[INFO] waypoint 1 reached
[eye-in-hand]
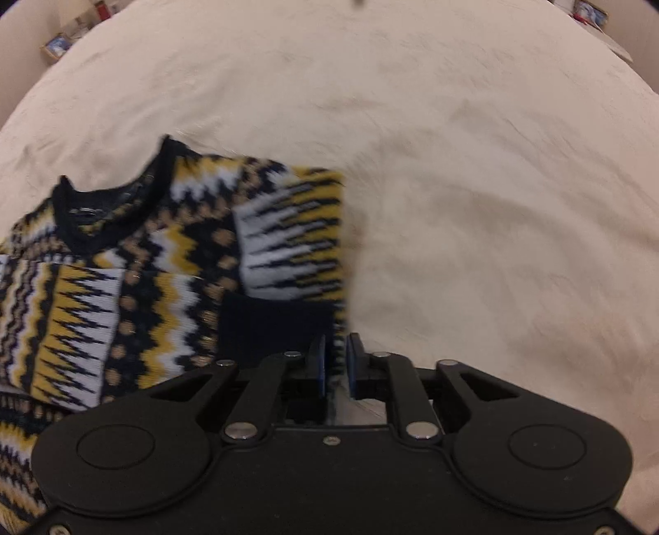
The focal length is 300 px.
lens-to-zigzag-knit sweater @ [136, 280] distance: 18.2 cm
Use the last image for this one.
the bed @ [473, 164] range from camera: 21.1 cm
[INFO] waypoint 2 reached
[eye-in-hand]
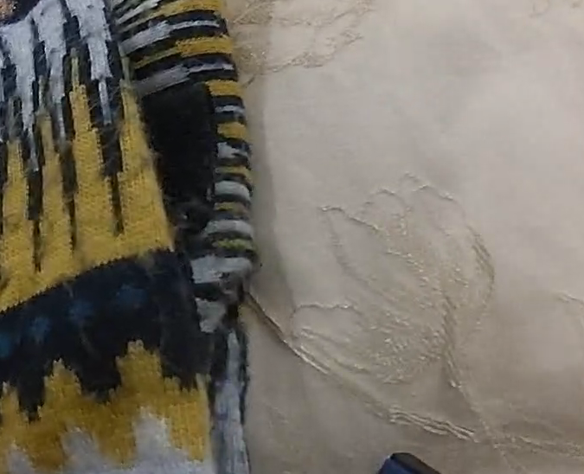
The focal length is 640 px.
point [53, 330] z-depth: 12.3 cm
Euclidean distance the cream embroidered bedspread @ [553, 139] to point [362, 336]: 6.8 cm
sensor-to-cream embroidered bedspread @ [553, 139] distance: 14.7 cm
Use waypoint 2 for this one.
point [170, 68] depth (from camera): 15.6 cm
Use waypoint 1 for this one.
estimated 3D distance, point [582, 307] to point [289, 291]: 18.4 cm
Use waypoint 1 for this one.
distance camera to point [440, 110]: 24.3 cm
